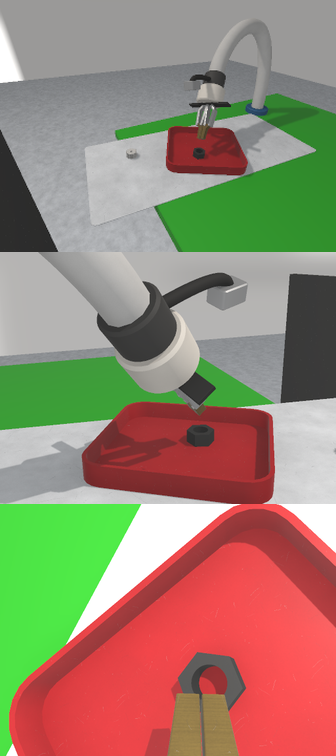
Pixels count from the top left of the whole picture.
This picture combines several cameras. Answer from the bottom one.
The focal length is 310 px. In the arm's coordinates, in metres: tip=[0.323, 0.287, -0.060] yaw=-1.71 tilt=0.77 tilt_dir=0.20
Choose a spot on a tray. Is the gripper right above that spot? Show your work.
Tray: at (222, 607)
Going straight down, the gripper lands at: (216, 701)
Offset right in the image ≈ 0.000 m
Offset up in the image ≈ 0.057 m
Image right, in the arm's axes = (cos(yaw), sin(yaw)) = (cos(-1.71), sin(-1.71)) = (-0.139, -0.990)
Image up, in the arm's axes = (-sin(yaw), cos(yaw)) = (0.990, -0.139)
Move = offset right × image right + offset up × image up = 0.000 × (-0.139, -0.990) + 0.057 × (0.990, -0.139) = (0.056, -0.008) m
Goal = tip + move = (0.323, 0.287) + (0.056, -0.008) = (0.379, 0.279) m
Distance to move = √(0.056² + (-0.008)²) = 0.057 m
Lined up (within 0.02 m)? 0.057 ≥ 0.02, so no
